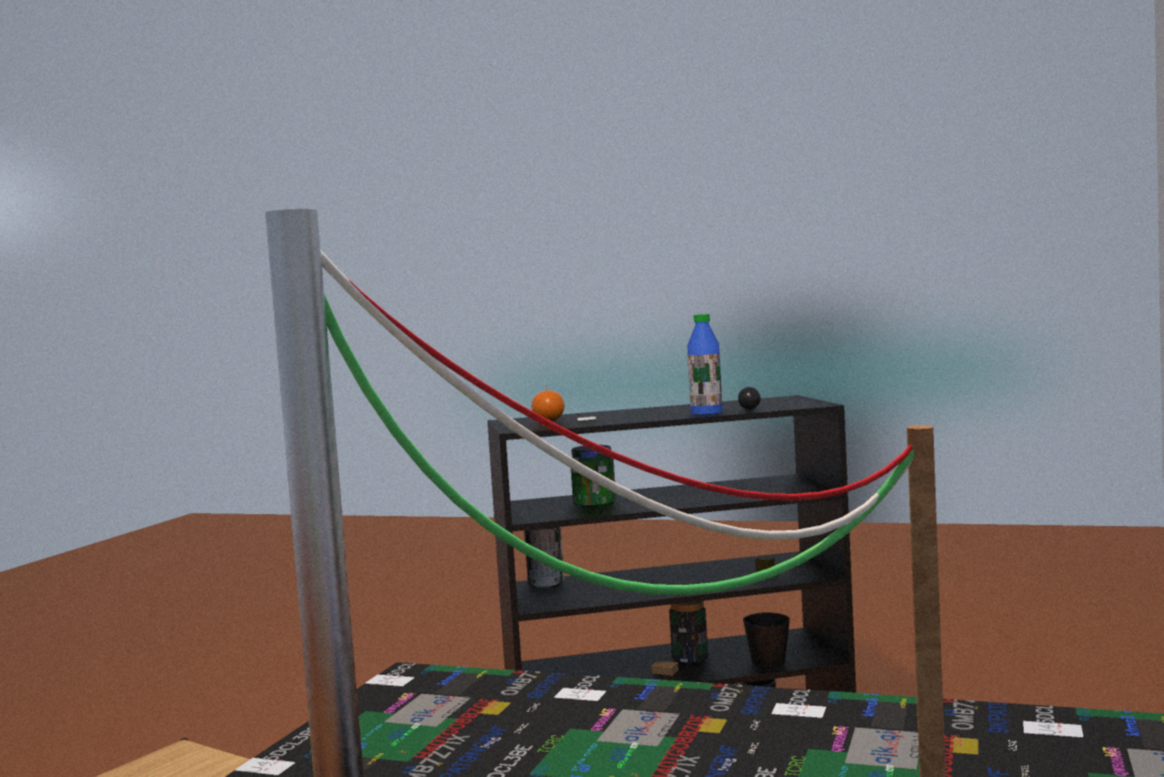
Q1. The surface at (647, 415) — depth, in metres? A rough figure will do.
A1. roughly 2.1 meters

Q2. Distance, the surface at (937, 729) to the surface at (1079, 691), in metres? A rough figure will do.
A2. roughly 2.5 meters

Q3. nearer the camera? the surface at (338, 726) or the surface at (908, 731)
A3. the surface at (338, 726)

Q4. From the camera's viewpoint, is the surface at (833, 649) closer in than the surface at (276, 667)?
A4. yes

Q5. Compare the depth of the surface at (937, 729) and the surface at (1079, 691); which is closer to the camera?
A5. the surface at (937, 729)

